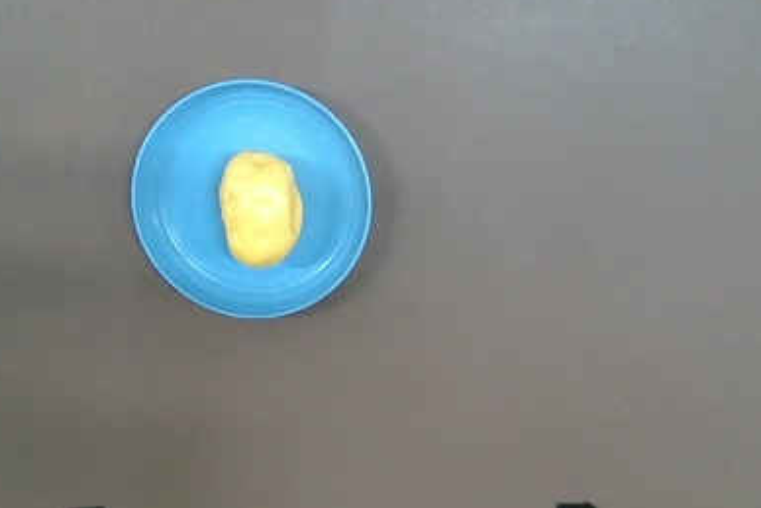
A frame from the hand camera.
**Question:** Toward the plate at (173, 191), how far does the potato at (261, 208) need to go in each camera direction: left/right, up/down, forward/back? Answer in centimetres. No need to be exact. Use signs: + is right and down and forward. Answer in JSON.
**Answer:** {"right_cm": -8, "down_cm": -2, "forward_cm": 5}

**Question:** Does the potato come in wider than 9 cm? Answer in JSON.
**Answer:** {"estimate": false}

